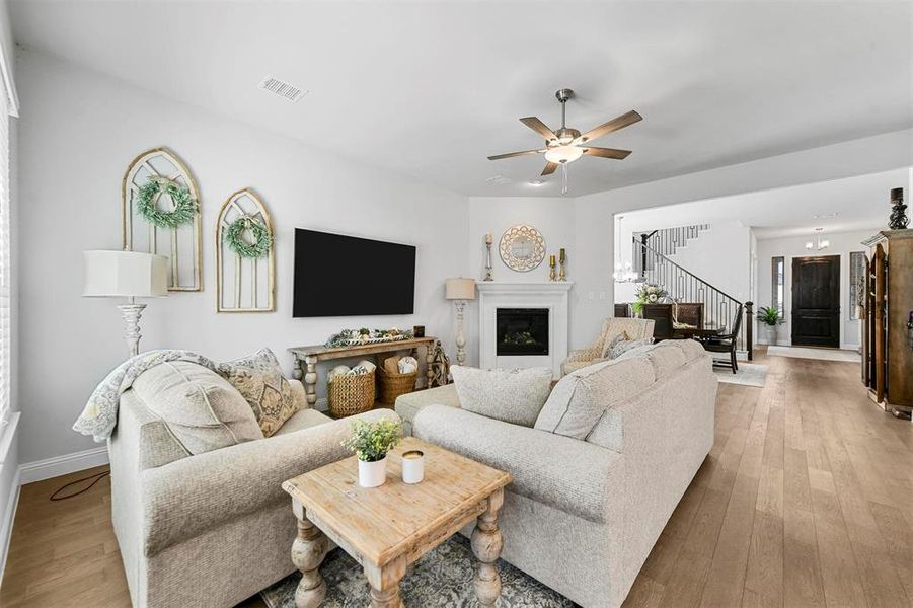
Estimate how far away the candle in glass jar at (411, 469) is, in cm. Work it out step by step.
Edges: (413, 450), (413, 484)
Real size: about 11.8 cm
Apparent size = 484 - 450 = 34 px
Focal length: about 380 px
Distance from the camera = focal length * real size / apparent size = 380 * 11.8 / 34 = 131.9 cm
